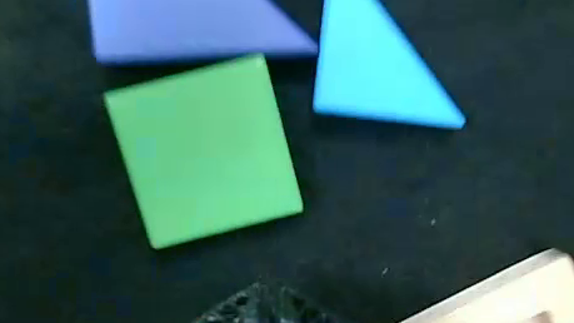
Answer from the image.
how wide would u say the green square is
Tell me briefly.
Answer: The green square has a width of 3.6 cm.
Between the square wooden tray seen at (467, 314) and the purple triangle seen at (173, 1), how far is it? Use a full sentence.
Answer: The segment joining the purple triangle seen at (173, 1) and the square wooden tray has a length of 10.2 cm.
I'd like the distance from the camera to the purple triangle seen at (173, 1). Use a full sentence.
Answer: The distance from the camera to the purple triangle seen at (173, 1) is 12.8 cm.
